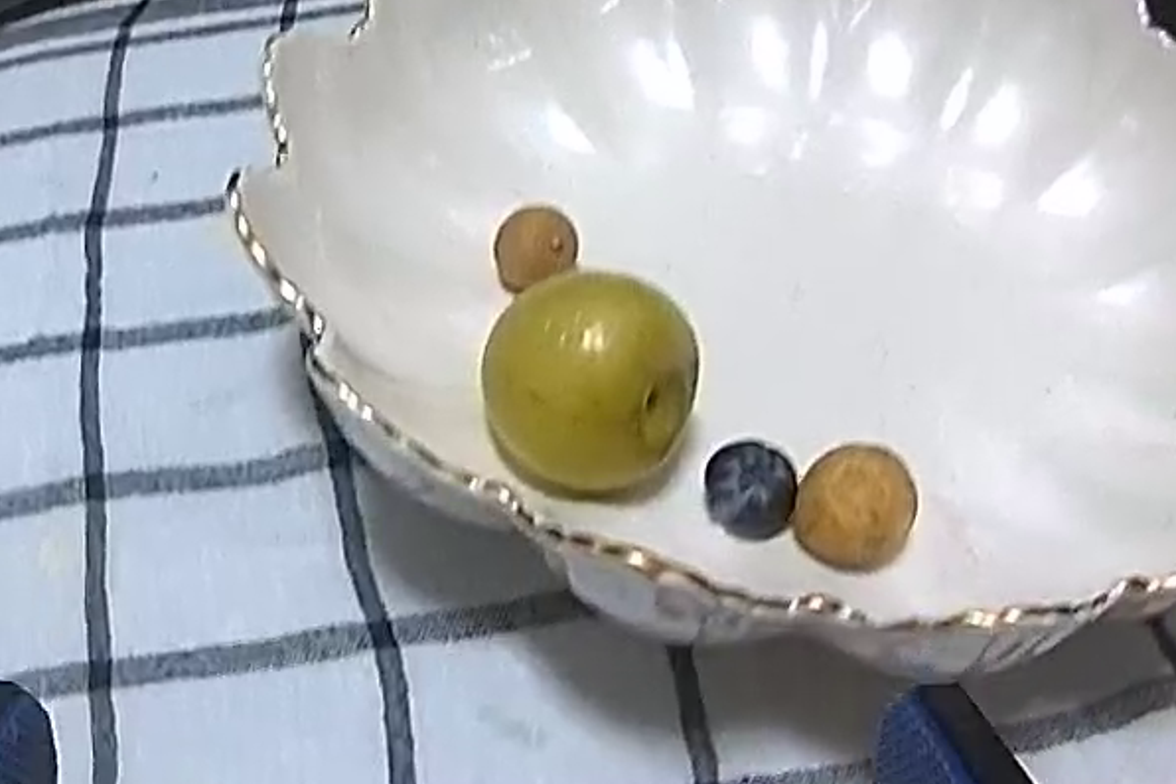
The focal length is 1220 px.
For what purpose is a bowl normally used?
A bowl is normally used for holding or serving food.
How wide is the green apple at (588, 384) where the fingers would close on it, in mm? Number only.
48
For the blueberry at (750, 490) and the white scalloped bowl at (1129, 155), which is farther from the camera?
white scalloped bowl
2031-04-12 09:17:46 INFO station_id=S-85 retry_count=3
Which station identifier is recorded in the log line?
The station identifier recorded in the log line is S-85.
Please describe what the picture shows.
The picture shows a glossy white dish with a scalloped, gold-coloured rim, holding a round green fruit, two small round brown items and a small dark blue ball-shaped item, on a light checked fabric.
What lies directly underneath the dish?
A striped cloth.
